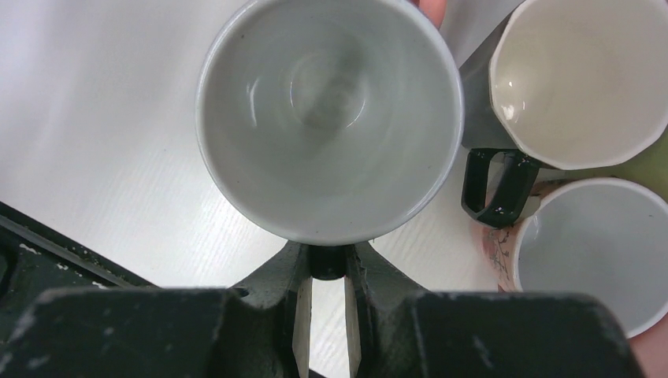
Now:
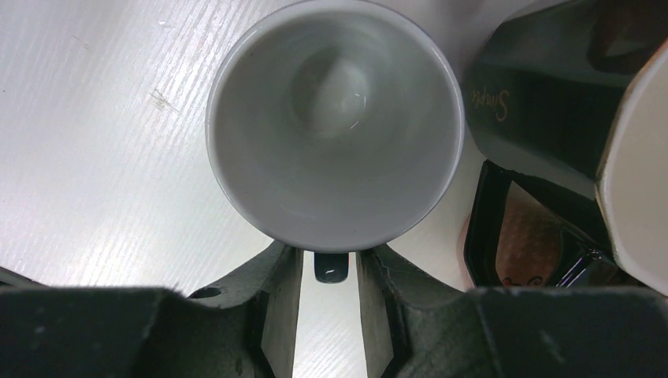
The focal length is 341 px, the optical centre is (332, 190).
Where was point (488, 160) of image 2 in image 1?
[471, 151]
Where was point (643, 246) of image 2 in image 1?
[531, 139]
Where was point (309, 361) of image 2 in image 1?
hidden
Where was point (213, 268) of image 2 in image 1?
hidden
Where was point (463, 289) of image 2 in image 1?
[485, 274]
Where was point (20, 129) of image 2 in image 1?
[169, 172]
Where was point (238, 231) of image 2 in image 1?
hidden
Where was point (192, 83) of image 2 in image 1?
hidden
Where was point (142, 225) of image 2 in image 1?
[237, 235]
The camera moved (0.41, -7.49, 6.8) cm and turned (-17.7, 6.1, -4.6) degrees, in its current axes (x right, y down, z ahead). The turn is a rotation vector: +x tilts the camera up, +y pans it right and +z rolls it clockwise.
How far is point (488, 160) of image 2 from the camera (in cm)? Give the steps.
Same point in image 1: (471, 151)
Lens distortion: small
With the camera's turn undone = (471, 151) rotated by (17.7, -6.1, 4.6) degrees = (447, 51)
Shift in y = 51 − 160 = -109 px
Pixels from centre = 51 − 190 = -139 px
Depth = (focal length × move down − pixels from centre × move ahead) ÷ shift = (341 × (-7.49) − (-139) × 6.8) ÷ (-109) = (-2554.09 − (-945.2)) ÷ (-109) = -1608.89 ÷ (-109) = 14.8 cm
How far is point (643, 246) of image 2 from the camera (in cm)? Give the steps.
Same point in image 1: (531, 139)
Lens distortion: small
With the camera's turn undone = (531, 139) rotated by (17.7, -6.1, 4.6) degrees = (508, 45)
Shift in y = 45 − 246 = -201 px
Pixels from centre = 45 − 190 = -145 px
Depth = (focal length × move down − pixels from centre × move ahead) ÷ shift = (341 × (-7.49) − (-145) × 6.8) ÷ (-201) = (-2554.09 − (-986)) ÷ (-201) = -1568.09 ÷ (-201) = 7.8 cm
